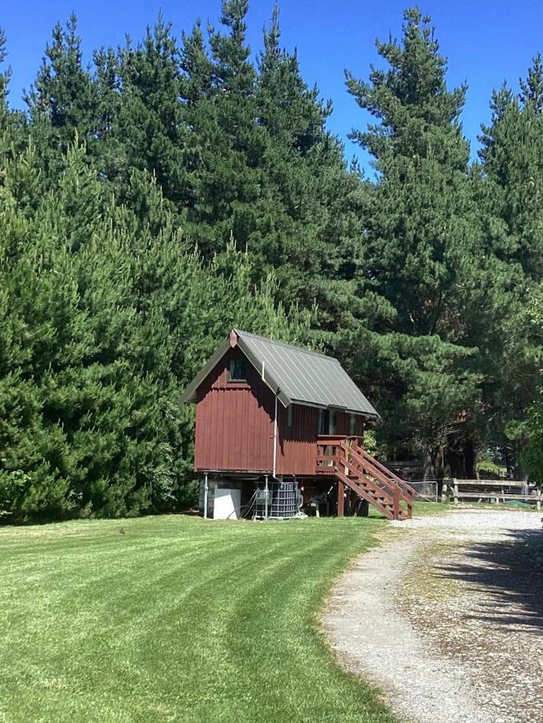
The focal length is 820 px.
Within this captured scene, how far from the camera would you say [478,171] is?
42293 millimetres

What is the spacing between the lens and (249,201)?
40.9m

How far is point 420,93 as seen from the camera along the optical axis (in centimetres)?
4544

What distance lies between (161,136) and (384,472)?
76.5 feet

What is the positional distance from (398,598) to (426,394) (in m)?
23.8

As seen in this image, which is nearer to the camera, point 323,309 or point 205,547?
point 205,547

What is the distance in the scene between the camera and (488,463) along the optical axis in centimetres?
5640

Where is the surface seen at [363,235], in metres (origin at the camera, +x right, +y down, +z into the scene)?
(4.38, -5.97, 39.38)

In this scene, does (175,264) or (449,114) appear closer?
(175,264)

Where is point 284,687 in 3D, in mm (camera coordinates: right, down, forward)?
(99, 2543, 6300)

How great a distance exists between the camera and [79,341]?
2209 cm

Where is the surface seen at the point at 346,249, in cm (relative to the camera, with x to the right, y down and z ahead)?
(359, -529, 3926)

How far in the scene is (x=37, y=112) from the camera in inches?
1692

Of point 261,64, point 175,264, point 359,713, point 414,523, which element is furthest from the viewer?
point 261,64

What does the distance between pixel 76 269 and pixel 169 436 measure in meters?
6.33

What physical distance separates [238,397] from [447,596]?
15121 mm

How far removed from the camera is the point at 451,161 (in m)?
42.0

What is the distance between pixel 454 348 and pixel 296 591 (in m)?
24.5

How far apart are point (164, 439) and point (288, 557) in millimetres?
12755

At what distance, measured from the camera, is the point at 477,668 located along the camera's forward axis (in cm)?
706

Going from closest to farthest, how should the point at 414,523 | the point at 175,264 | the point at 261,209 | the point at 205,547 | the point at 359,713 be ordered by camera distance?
1. the point at 359,713
2. the point at 205,547
3. the point at 414,523
4. the point at 175,264
5. the point at 261,209

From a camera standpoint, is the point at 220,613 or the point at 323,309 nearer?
the point at 220,613

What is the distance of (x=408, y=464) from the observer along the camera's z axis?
38.6 m
